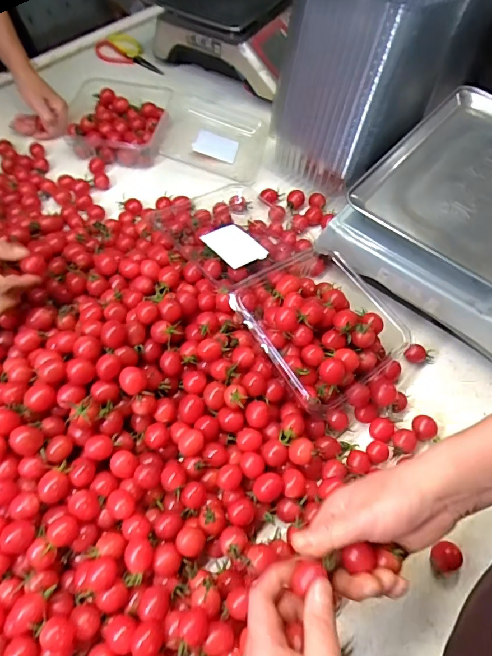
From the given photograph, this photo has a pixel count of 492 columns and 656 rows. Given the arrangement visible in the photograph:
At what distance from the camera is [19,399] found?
466 millimetres

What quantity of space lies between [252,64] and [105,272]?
50.5cm

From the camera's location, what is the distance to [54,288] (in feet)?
1.92

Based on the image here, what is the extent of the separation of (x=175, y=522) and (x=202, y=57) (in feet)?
2.73

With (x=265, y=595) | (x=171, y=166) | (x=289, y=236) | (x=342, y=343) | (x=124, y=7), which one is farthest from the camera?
(x=124, y=7)

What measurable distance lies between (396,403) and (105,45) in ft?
3.20

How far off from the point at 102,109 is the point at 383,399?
704 millimetres

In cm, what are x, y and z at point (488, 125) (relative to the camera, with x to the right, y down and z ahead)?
(35.9, -29.9, 64.5)

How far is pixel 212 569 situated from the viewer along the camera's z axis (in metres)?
0.45

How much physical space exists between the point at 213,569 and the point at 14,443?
24.0cm

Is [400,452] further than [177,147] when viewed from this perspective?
No

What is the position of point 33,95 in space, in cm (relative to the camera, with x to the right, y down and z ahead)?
(-36.8, -40.3, 75.4)

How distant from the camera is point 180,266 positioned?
1.961 ft

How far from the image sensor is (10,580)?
16.48 inches

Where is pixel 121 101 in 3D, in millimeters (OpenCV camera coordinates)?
(-229, -416, 800)

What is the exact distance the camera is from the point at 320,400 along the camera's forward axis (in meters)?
0.49

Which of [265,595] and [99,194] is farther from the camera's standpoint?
[99,194]

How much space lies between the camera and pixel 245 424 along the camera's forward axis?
1.664 ft

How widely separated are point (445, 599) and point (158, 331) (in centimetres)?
41.6

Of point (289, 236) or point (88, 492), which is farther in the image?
point (289, 236)

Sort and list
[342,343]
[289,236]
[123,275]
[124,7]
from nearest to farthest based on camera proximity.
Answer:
[342,343]
[123,275]
[289,236]
[124,7]

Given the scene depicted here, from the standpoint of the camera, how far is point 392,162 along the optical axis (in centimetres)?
58.7

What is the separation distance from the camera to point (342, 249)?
592 millimetres
